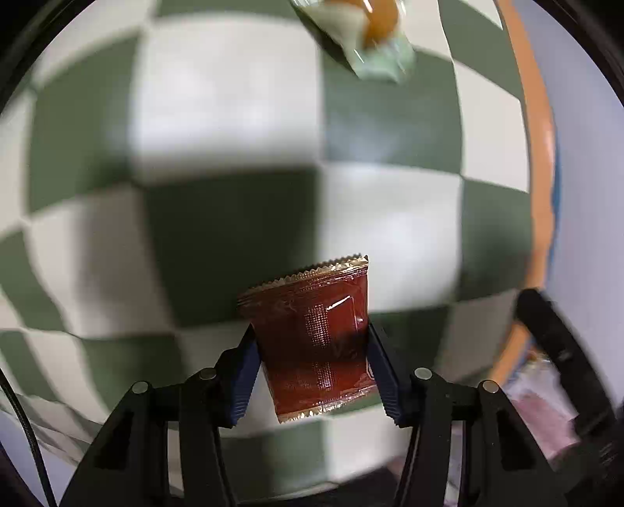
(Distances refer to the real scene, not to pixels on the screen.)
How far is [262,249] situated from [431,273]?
0.094m

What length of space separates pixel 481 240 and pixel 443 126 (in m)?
0.077

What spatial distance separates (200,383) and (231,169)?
0.076 meters

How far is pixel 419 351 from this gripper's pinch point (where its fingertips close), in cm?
7.5

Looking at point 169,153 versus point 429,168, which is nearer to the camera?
point 169,153

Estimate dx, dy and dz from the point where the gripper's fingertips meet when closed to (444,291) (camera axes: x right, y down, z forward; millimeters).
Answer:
(81, -18, 2)

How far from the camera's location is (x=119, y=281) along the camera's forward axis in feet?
0.262

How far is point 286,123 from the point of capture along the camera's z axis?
0.078 meters

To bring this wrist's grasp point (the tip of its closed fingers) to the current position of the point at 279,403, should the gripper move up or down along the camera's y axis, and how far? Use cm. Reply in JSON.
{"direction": "down", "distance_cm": 4.0}

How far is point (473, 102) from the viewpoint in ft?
0.300

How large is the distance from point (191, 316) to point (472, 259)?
0.164 metres

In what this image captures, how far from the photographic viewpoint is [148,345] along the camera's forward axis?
0.096 meters

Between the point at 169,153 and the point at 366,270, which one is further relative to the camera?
the point at 366,270

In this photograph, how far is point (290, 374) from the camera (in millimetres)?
109

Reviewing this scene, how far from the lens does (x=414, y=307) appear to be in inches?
5.07

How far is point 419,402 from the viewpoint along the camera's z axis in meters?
0.063

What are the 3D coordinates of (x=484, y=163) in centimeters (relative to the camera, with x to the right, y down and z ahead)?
(10.3, -6.1, 10.9)

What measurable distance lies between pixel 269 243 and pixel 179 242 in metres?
0.037

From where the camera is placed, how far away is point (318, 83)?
74 millimetres

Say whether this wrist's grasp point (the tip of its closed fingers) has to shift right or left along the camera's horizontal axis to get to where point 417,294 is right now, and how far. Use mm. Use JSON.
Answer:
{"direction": "right", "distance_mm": 60}

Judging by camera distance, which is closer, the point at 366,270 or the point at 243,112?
the point at 243,112

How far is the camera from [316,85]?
0.244ft

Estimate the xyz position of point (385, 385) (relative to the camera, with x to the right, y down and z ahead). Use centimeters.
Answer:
(2.8, 4.7, 8.2)

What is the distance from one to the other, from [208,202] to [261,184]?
0.070 feet

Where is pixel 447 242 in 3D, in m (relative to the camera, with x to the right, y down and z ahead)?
(0.077, -0.012, 0.122)
